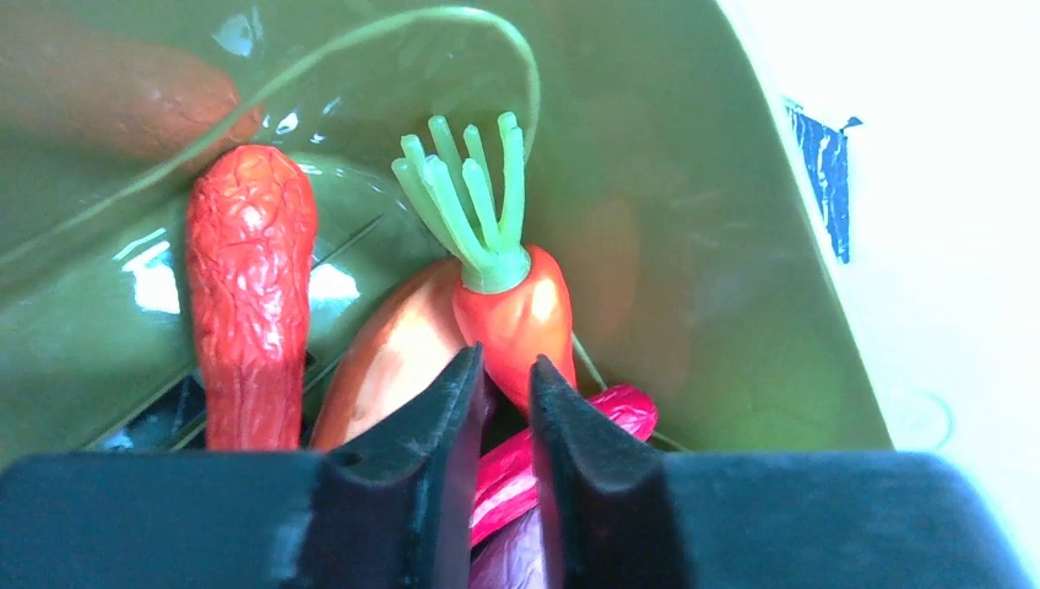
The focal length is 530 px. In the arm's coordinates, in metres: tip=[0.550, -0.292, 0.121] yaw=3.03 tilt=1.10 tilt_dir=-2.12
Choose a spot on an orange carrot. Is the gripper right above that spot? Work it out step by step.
Orange carrot: at (510, 297)
Where the gripper would land: (503, 366)
Offset right in the image ~ 0.014 m
Offset up in the image ~ 0.021 m
Image right, in the arm's axes = (cos(yaw), sin(yaw)) = (cos(3.03), sin(3.03)) = (-0.994, 0.111)
Image up, in the arm's axes = (-sin(yaw), cos(yaw)) = (-0.111, -0.994)
Move = offset right * image right + offset up * image up = 0.014 * (-0.994, 0.111) + 0.021 * (-0.111, -0.994) = (-0.016, -0.019) m
New position = tip + move = (0.550, -0.292) + (-0.016, -0.019) = (0.534, -0.311) m
Length of the move = sqrt((-0.016)**2 + (-0.019)**2) = 0.025 m
Lined up (within 0.02 m)? 0.025 >= 0.02, so no
